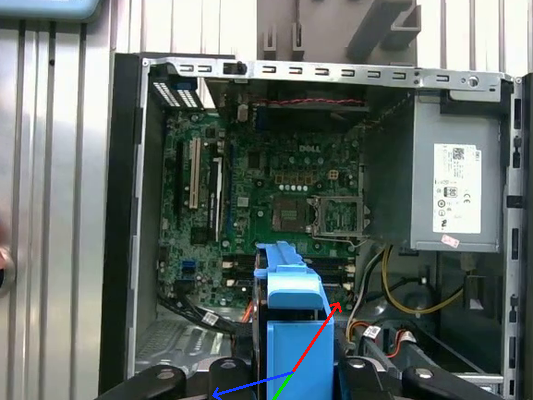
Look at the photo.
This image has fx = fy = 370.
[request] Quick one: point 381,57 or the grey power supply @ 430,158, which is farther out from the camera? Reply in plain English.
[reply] Point 381,57 is further.
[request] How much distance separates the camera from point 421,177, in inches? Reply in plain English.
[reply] Depth: 12.6 in.
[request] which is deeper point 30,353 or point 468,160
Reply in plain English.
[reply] point 30,353
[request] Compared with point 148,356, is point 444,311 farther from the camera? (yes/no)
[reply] Yes
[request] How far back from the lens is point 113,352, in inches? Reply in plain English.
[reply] It's 11.6 in away.
